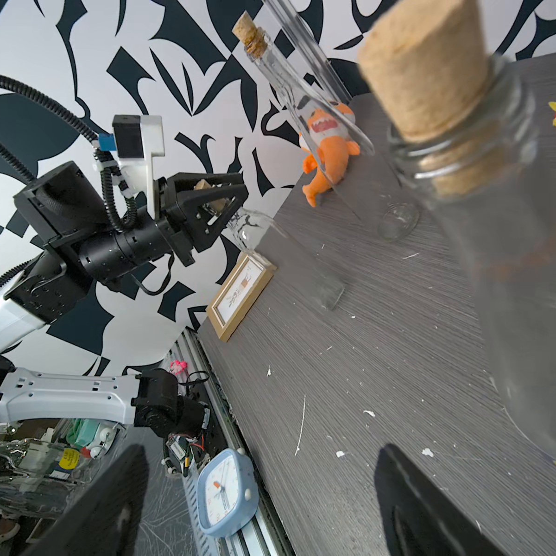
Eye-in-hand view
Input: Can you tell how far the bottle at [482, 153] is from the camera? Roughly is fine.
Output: 6 cm.
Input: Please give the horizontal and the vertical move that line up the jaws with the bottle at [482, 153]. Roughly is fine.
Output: Right 4 cm / up 8 cm.
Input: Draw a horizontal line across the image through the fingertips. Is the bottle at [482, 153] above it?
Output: Yes.
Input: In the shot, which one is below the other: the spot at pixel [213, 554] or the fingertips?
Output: The spot at pixel [213, 554].
